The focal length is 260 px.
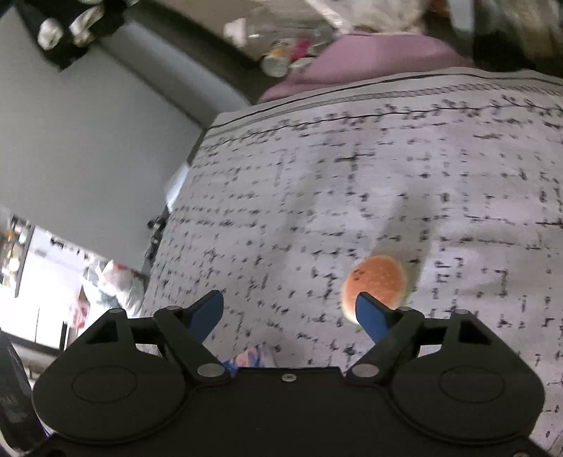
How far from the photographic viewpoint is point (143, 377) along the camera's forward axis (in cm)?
4.9

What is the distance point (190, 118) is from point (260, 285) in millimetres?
1420

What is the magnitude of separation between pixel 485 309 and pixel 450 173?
12.4 cm

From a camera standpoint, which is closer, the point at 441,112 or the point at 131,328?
the point at 131,328

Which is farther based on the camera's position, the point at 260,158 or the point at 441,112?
the point at 260,158

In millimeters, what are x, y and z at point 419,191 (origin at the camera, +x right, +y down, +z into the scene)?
(121, -37, 220)

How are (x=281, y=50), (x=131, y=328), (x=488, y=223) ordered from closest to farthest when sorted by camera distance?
(x=131, y=328) → (x=488, y=223) → (x=281, y=50)

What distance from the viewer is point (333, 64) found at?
1.206ft

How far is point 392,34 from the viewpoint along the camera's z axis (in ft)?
0.988

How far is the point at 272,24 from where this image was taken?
16.92 inches

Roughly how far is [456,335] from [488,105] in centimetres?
25.8

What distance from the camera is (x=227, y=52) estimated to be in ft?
1.501

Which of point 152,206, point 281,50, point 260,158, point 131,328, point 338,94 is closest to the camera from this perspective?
point 131,328

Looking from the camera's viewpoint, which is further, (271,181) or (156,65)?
(156,65)

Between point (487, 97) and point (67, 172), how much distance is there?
4.630 ft

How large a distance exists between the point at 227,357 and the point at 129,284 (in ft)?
3.926

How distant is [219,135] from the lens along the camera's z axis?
17.85 inches

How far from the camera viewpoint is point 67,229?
2.965 ft

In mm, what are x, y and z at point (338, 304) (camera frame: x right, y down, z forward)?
(45, 66, 230)

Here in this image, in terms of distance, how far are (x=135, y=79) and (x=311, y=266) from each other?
56.19 inches

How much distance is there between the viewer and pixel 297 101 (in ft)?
1.191

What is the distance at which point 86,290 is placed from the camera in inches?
47.55

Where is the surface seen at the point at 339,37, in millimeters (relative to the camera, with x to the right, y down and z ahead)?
(92, -358, 382)
